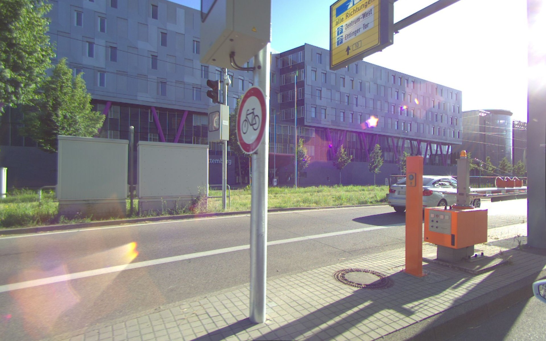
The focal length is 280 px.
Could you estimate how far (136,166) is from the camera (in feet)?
28.4

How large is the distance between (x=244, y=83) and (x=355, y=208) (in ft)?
32.7

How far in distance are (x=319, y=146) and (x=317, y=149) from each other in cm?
98

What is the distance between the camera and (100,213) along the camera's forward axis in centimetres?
798

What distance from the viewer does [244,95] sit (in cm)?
259

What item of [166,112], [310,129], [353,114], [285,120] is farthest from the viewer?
[353,114]

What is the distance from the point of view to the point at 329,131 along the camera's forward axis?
6146cm

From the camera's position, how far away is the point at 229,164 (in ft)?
161

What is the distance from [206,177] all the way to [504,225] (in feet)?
29.3

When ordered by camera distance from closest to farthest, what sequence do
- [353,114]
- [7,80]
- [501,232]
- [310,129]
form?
[501,232] < [7,80] < [310,129] < [353,114]

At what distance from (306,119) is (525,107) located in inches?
2062

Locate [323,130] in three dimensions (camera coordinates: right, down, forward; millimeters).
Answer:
(10561, -8903, 61104)

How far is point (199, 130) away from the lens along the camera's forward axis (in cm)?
4723

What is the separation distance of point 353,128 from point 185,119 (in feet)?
122

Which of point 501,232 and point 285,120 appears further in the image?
point 501,232

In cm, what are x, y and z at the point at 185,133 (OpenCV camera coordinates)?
(-1479, -629, 4640)

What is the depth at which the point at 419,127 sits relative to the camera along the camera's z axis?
254ft

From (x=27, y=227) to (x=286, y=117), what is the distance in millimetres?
7094

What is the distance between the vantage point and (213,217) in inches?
336

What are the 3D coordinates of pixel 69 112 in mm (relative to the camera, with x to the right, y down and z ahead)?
(-12056, -3391, 16430)

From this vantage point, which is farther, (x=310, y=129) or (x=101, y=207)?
(x=310, y=129)

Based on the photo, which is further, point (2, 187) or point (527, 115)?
point (2, 187)

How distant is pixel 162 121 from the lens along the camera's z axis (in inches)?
1749
